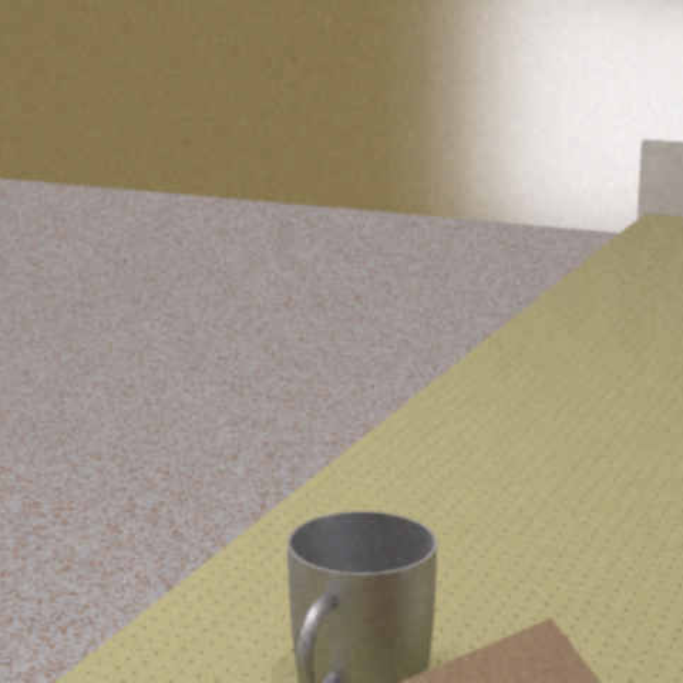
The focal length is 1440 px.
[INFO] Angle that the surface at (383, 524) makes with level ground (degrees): 90 deg
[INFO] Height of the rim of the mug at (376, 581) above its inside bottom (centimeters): 9.3 cm
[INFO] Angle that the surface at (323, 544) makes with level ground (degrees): 89 deg
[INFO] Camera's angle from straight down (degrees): 73 deg
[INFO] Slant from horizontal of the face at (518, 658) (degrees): 32 deg
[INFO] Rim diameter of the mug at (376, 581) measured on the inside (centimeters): 8.9 cm
